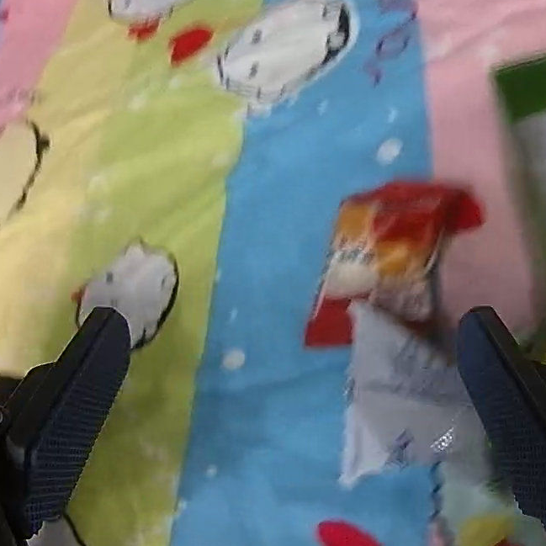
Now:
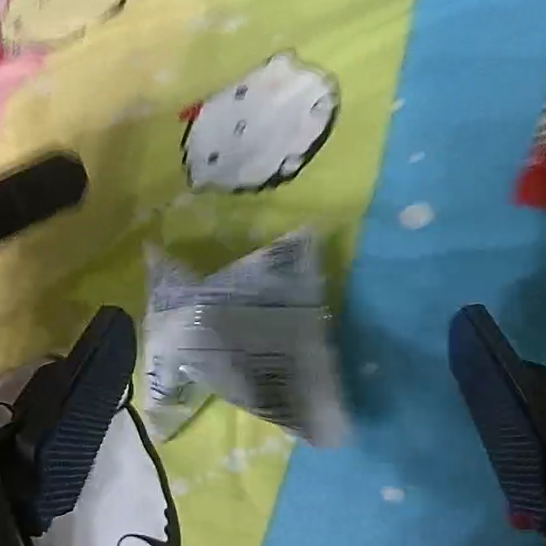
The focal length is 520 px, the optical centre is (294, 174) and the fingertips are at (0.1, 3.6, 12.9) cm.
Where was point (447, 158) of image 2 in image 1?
[253, 313]
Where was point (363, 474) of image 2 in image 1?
[219, 545]
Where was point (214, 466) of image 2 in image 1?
out of view
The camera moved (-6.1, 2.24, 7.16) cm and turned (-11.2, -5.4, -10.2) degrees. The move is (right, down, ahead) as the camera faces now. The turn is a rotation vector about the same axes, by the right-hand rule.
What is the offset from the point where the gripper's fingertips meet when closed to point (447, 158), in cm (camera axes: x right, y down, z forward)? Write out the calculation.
Match in image 1: (253, 313)
Lens distortion: small
With the camera's turn undone = (253, 313) rotated by (11.2, 5.4, 10.2) degrees = (288, 204)
Parallax in x = 288 - 447 = -159 px
Pixels from centre = 288 - 294 = -6 px
Depth = (focal length × move right - pixels from centre × move ahead) / parallax = (520 × (-6.1) - (-6) × 7.16) / (-159) = (-3172 - (-42.96)) / (-159) = -3129.04 / (-159) = 19.7 cm
Right of the camera ≈ 6.0 cm
Down from the camera ≈ -0.6 cm
From the fingertips = (right, down, depth) - fingertips = (6.0, -0.6, 19.7) - (0.1, 3.6, 12.9) = (5.9, -4.2, 6.8) cm
Between the fingers? no
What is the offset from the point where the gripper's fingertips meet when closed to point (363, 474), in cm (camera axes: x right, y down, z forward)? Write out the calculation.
Match in image 1: (219, 545)
Lens distortion: too large to triangulate
Estimated depth ≈ 14.2 cm
Right of the camera ≈ 2.1 cm
Down from the camera ≈ 9.3 cm
From the fingertips = (right, down, depth) - fingertips = (2.1, 9.3, 14.2) - (0.1, 3.6, 12.9) = (2.0, 5.7, 1.3) cm
Between the fingers? no
